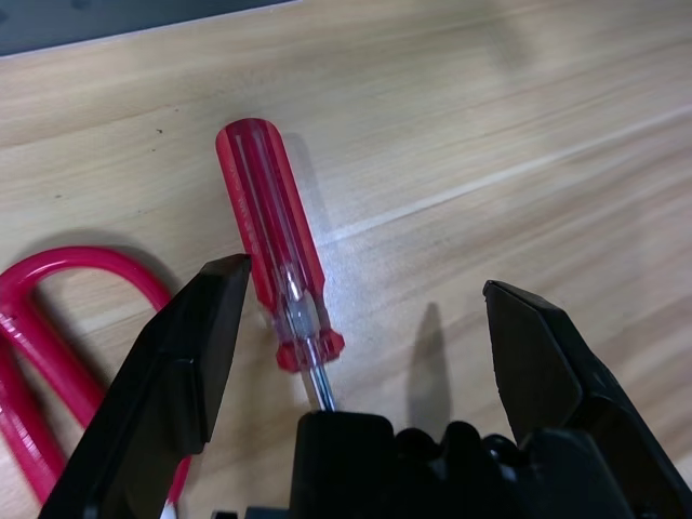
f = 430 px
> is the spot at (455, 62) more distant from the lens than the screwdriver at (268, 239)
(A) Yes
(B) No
(A)
